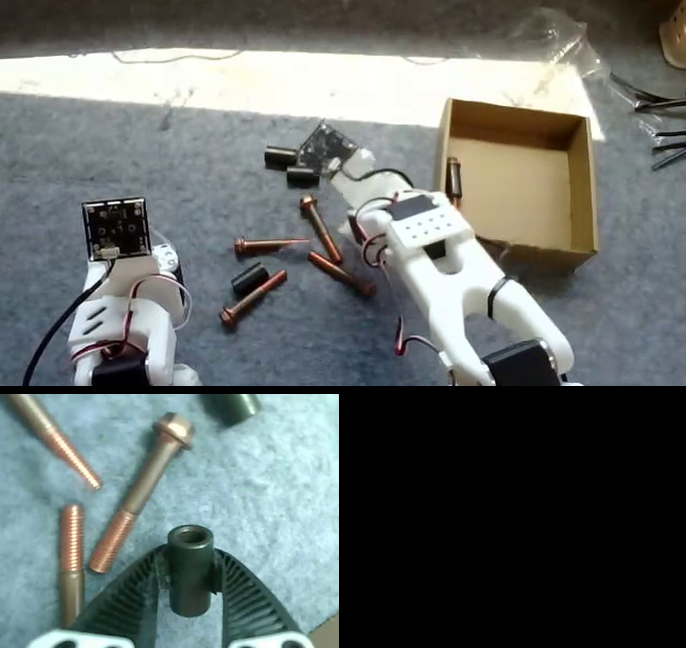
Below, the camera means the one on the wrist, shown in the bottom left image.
Depth of the black sleeve at pixel x=190, y=579 from the viewer? Round it. 11 cm
What does the black sleeve at pixel x=190, y=579 measure across? Round it. 2 cm
What distance separates the copper bolt at pixel x=145, y=486 from the camera? Round it. 12 cm
How long is the black sleeve at pixel x=190, y=579? Round it. 4 cm
